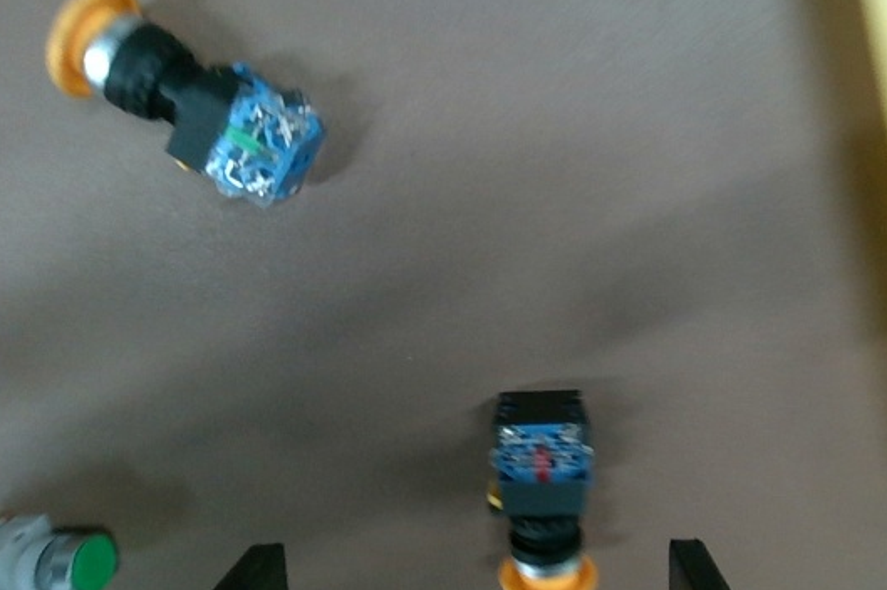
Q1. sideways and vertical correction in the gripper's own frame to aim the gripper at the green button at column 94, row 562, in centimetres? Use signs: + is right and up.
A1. (-17.6, -6.1)

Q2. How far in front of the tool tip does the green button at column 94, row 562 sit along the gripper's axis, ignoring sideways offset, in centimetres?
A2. 11.4

